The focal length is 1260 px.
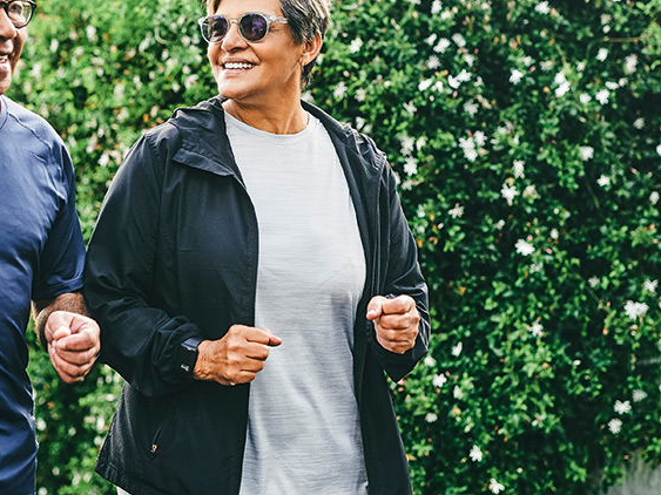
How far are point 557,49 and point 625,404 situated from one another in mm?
1377

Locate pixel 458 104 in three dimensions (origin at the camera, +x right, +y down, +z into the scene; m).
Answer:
(0.47, -0.53, 4.73)

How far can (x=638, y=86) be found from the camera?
199 inches

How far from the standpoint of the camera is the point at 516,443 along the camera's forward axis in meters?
4.67

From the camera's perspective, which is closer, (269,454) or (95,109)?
(269,454)

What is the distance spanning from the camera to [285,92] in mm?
2970

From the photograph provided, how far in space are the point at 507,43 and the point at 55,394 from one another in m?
2.46

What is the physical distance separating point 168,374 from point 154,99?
266cm

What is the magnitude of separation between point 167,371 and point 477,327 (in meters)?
2.27

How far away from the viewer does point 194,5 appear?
4.95 meters

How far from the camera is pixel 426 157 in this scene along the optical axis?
4688 millimetres

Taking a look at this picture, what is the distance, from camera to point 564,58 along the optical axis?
4885mm

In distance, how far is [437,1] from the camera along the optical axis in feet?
15.6

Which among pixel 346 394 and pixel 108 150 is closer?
pixel 346 394

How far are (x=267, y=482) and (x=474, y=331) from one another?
2133 millimetres

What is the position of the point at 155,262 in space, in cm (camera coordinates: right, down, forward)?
(-39, 3, 278)

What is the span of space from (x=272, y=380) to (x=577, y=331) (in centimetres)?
236

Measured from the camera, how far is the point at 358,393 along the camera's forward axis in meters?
2.87

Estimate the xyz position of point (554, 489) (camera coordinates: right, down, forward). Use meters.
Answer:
(0.84, 0.91, 4.80)

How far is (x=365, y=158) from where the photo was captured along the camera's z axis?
3.12 meters

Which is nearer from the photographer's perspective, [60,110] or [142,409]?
[142,409]
